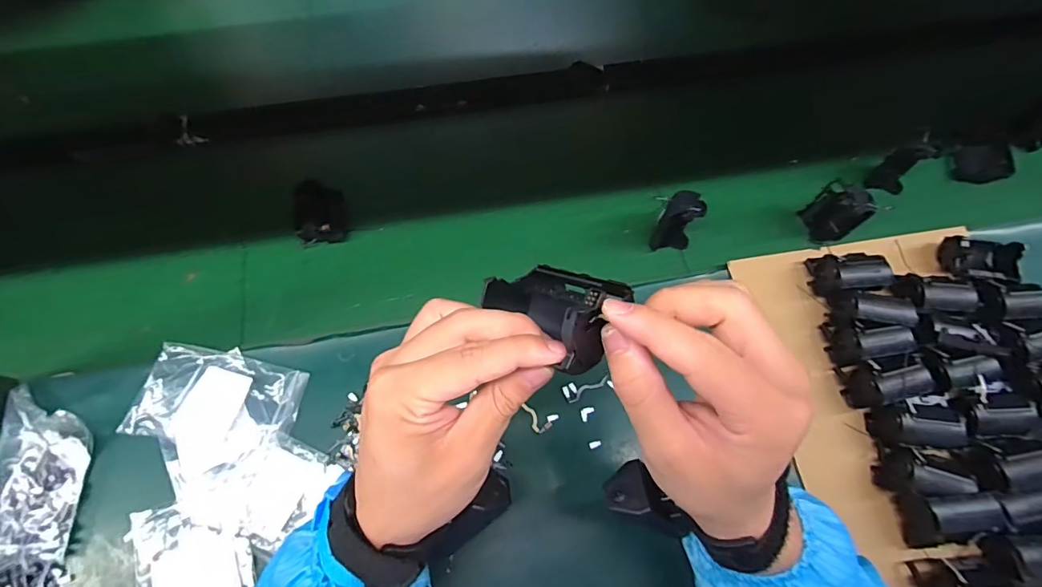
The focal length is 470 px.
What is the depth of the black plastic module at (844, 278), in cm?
51.5
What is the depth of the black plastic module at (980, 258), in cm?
52.1
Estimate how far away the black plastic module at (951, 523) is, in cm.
42.0
